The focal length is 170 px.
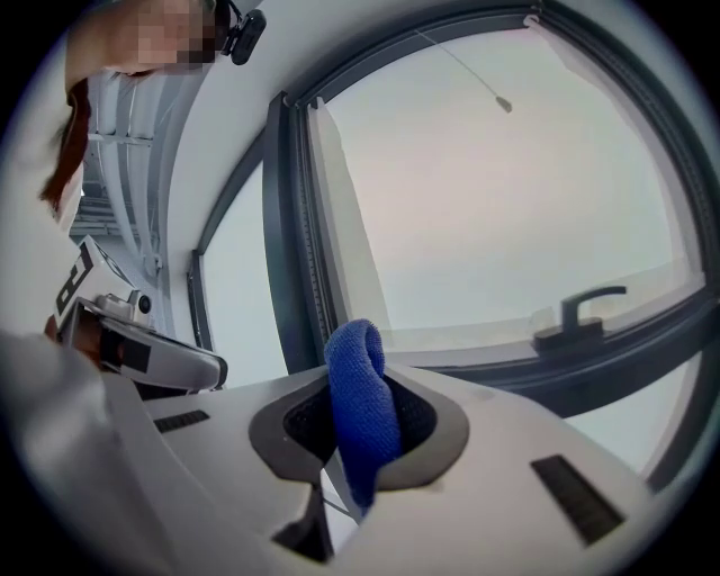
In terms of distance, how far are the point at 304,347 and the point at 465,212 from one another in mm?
372

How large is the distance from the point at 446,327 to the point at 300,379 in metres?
0.257

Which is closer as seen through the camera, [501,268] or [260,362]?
[501,268]

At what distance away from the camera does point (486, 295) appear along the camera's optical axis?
0.232 metres

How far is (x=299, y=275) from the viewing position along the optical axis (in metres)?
0.324

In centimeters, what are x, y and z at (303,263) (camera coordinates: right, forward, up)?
(-11.9, 32.2, 3.9)

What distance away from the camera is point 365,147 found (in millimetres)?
326

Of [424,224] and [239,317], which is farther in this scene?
[239,317]

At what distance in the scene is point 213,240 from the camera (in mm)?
1026

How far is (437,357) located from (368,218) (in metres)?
0.289

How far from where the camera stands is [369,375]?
0.224ft

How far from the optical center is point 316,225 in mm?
342

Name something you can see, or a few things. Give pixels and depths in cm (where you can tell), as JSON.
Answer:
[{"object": "cloth", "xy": [360, 407], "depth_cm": 5.8}, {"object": "handle", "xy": [570, 309]}]

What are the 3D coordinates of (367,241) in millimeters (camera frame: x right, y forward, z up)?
(8, 339, 86)

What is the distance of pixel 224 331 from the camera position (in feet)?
3.119

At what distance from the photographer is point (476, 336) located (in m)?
0.241

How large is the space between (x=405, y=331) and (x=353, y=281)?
0.147 meters
